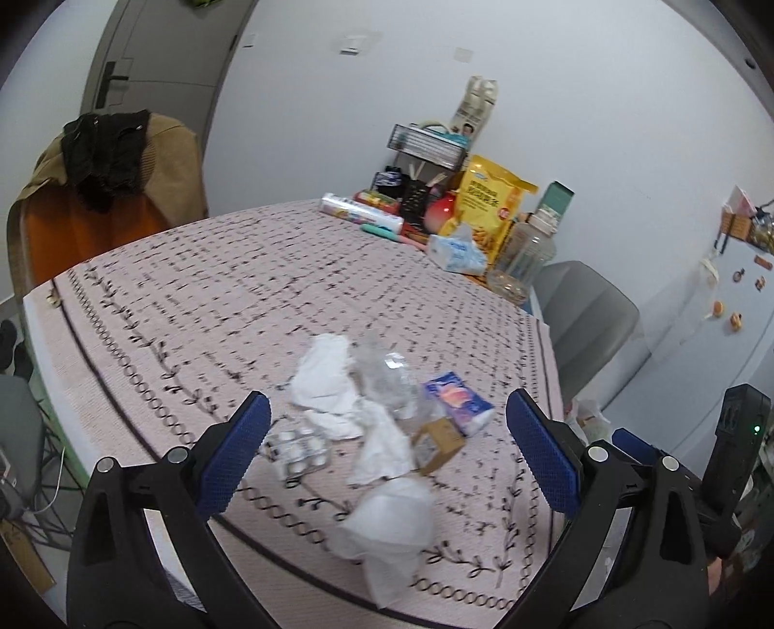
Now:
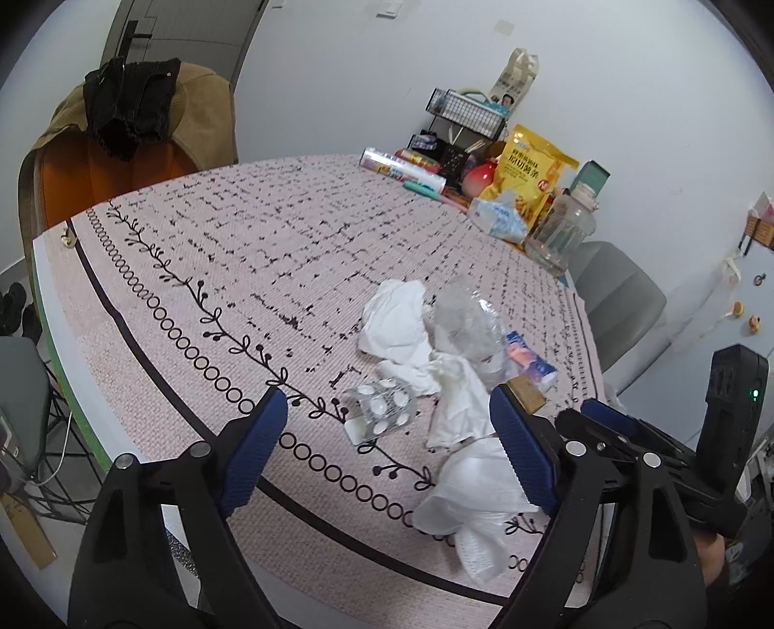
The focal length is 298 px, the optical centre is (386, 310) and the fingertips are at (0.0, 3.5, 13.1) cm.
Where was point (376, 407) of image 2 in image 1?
[294, 450]
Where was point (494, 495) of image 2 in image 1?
[395, 529]
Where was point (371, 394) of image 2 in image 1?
[289, 440]
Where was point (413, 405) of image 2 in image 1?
[331, 448]
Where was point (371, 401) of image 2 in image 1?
[288, 446]
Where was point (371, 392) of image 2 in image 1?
[289, 438]
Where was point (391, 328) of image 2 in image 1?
[315, 381]
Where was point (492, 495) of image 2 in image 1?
[393, 529]
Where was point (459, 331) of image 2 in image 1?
[380, 381]
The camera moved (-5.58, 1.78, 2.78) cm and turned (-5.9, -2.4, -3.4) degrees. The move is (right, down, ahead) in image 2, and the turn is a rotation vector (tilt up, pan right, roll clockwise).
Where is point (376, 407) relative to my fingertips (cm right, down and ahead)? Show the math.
Same point in image 1: (294, 450)
Lens distortion: too large to triangulate
Depth: about 16.6 cm
Right of the camera: about -0.6 cm
Down from the camera: about 5.6 cm
From the fingertips = (right, down, depth) - fingertips = (-0.6, 5.6, 16.6) - (0.0, 3.5, 13.1) = (-0.6, 2.1, 3.5) cm
Between the fingers? no
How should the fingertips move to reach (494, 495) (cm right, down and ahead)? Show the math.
Same point in image 1: (395, 529)
Lens distortion: too large to triangulate
Depth: about 13.1 cm
Right of the camera: about 5.8 cm
Down from the camera: about 10.0 cm
From the fingertips = (right, down, depth) - fingertips = (5.8, 10.0, 13.1) - (0.0, 3.5, 13.1) = (5.8, 6.5, 0.0) cm
Between the fingers? no
